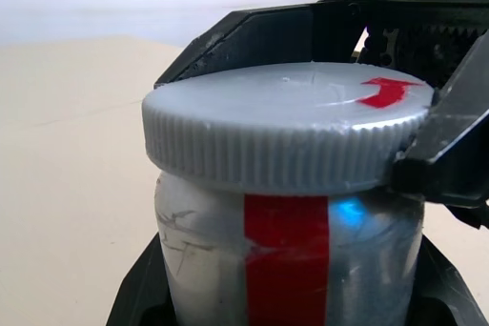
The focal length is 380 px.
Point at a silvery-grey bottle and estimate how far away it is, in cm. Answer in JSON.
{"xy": [285, 254], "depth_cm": 6.5}
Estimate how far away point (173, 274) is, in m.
0.076
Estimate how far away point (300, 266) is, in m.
0.065
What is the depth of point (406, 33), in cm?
13.1
